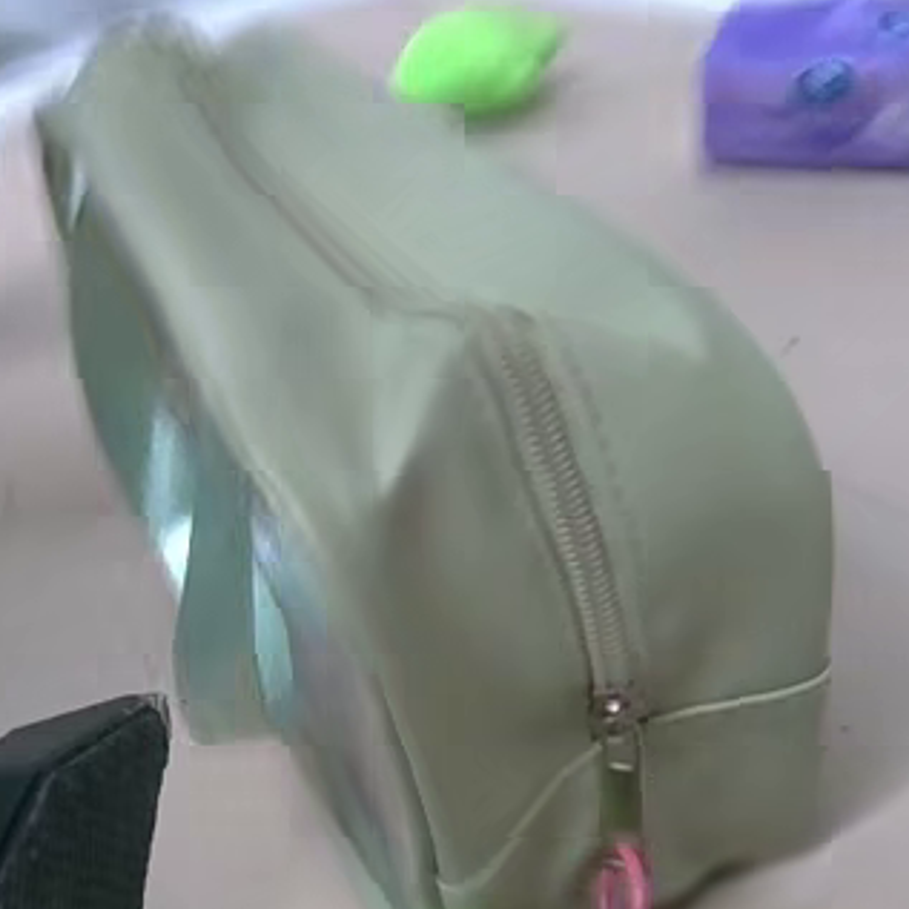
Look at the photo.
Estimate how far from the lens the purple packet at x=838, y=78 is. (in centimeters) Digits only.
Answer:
51.0
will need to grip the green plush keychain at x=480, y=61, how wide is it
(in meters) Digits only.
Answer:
0.082
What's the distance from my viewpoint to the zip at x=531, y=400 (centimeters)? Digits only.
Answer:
17.6
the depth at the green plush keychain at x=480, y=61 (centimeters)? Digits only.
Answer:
62.7
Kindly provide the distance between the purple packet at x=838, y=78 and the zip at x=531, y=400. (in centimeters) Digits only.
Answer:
42.7
